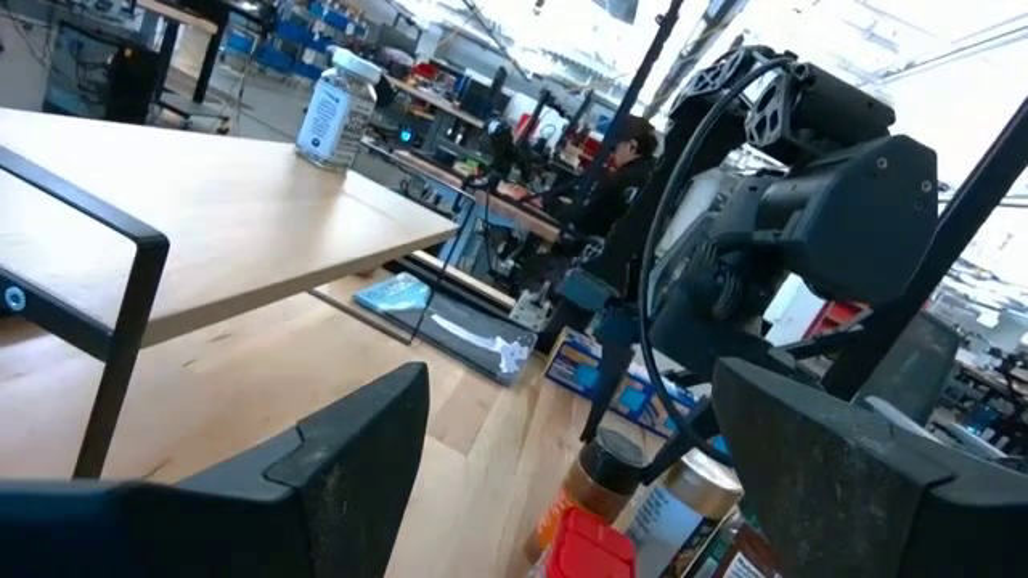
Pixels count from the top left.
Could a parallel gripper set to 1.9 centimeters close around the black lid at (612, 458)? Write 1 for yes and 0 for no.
0
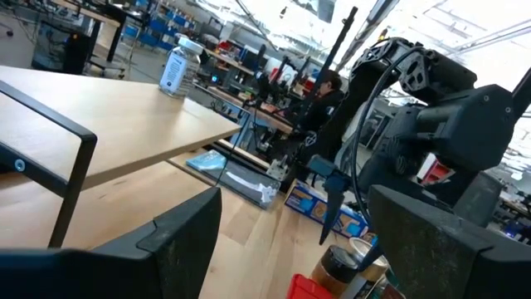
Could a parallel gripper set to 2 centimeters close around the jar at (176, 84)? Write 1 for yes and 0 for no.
0
